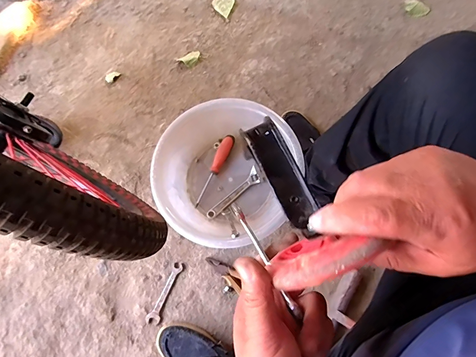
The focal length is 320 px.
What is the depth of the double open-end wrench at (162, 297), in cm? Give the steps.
Opposite edges: (178, 262), (150, 323)
Physical size across the line of sight: about 16.3 cm
Size in the image = sqrt((178 - 150)^2 + (323 - 262)^2) = 67 px
Distance = focal length * physical size / size in the image = 320 * 16.3 / 67 = 77.9 cm
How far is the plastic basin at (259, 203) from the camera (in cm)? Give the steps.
Opposite edges: (150, 173), (304, 173)
Physical size across the line of sight: about 37.5 cm
Size in the image = 304 - 150 = 154 px
Distance = focal length * physical size / size in the image = 320 * 37.5 / 154 = 77.9 cm
